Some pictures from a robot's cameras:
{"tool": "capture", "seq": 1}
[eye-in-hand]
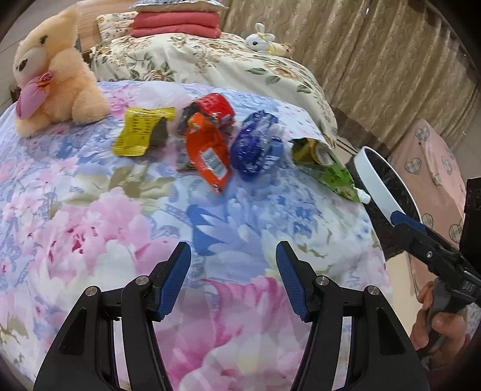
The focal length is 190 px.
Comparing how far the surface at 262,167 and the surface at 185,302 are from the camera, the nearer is the surface at 185,302.
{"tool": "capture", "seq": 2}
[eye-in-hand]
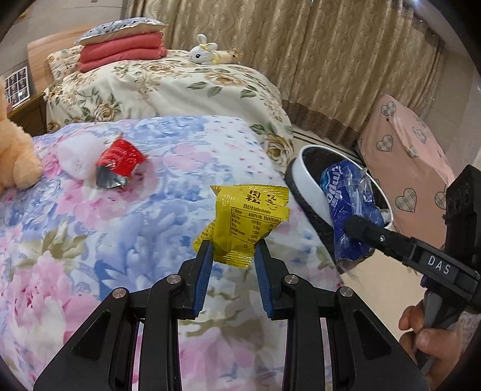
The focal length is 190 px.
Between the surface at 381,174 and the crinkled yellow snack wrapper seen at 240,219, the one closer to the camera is the crinkled yellow snack wrapper seen at 240,219.
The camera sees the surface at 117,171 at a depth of 17 centimeters.
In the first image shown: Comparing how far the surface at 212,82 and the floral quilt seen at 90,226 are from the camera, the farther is the surface at 212,82.
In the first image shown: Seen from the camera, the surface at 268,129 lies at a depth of 19 centimeters.
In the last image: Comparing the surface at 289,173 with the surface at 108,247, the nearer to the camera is the surface at 108,247.
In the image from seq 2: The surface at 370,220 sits 13 centimeters from the camera.
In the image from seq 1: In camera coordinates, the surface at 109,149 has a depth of 17 centimeters.
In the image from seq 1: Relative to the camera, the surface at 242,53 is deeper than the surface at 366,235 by 49 centimeters.
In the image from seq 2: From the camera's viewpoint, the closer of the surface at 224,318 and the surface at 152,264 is the surface at 224,318.
